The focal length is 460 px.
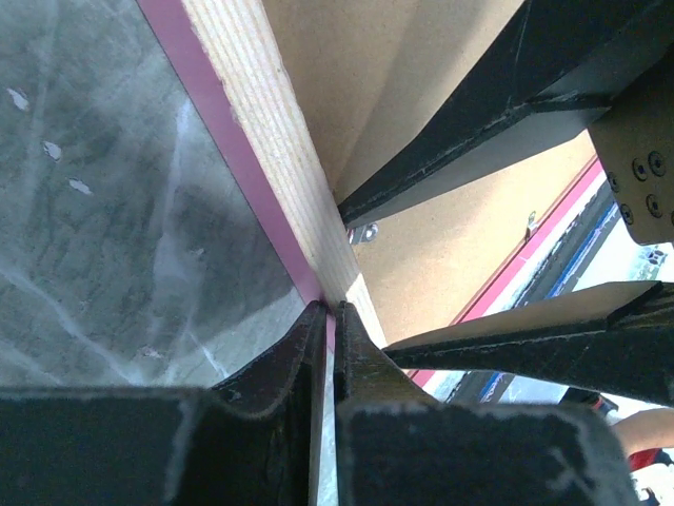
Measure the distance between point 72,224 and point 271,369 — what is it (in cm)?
5.4

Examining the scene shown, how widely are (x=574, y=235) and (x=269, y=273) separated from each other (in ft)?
1.060

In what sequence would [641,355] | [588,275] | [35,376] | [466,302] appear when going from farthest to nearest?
1. [588,275]
2. [466,302]
3. [35,376]
4. [641,355]

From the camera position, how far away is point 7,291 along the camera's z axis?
0.315 feet

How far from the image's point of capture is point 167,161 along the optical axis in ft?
0.354

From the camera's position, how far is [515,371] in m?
0.099

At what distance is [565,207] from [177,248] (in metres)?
0.247

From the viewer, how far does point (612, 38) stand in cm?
6.9

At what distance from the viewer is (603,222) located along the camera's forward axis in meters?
0.414

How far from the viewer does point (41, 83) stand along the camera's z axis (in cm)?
8.5

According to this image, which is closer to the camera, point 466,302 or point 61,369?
point 61,369

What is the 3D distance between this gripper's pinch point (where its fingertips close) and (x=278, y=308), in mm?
20

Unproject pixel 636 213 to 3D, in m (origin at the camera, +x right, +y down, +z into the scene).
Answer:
(0.082, -0.011, 0.121)

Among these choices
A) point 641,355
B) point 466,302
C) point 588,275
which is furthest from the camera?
point 588,275

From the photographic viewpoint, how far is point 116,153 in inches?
3.91

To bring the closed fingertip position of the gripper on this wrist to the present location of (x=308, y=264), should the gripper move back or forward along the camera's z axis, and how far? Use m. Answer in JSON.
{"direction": "back", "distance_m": 0.021}

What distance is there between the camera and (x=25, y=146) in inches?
3.44

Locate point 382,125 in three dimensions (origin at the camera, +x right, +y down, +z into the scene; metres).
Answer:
(0.015, -0.040, 0.145)

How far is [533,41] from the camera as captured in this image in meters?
0.080

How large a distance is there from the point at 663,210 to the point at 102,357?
5.75 inches

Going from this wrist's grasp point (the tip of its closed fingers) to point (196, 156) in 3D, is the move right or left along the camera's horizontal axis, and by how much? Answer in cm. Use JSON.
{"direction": "left", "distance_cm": 3.3}

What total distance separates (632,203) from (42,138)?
0.465 ft

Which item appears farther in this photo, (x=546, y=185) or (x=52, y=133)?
(x=546, y=185)

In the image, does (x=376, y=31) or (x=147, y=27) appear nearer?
(x=147, y=27)

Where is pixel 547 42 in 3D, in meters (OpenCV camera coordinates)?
(0.037, -0.037, 0.078)

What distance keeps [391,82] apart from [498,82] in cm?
5.7

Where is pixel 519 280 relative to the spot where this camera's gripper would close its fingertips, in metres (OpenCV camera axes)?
(0.135, 0.002, 0.178)
